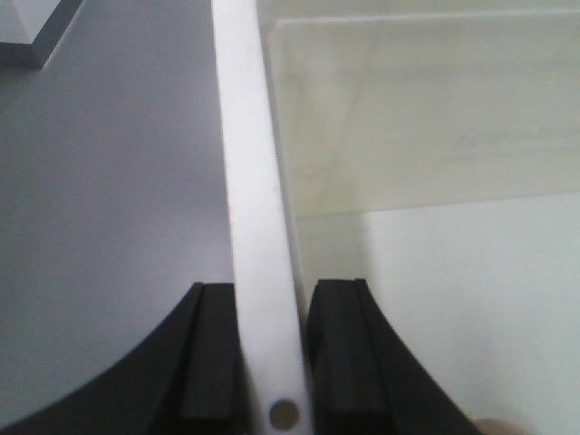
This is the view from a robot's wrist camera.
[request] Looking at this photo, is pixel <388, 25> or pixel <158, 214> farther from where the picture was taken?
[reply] When pixel <388, 25> and pixel <158, 214> are compared by camera distance, the farther is pixel <158, 214>.
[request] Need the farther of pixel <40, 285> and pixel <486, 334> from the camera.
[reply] Between pixel <40, 285> and pixel <486, 334>, the more distant from the lens is pixel <40, 285>.
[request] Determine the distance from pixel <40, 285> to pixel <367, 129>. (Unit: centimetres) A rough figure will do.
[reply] The segment joining pixel <40, 285> and pixel <367, 129> has a length of 101 centimetres.
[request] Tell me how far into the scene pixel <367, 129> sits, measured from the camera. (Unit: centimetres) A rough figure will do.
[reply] The scene depth at pixel <367, 129> is 22 centimetres.
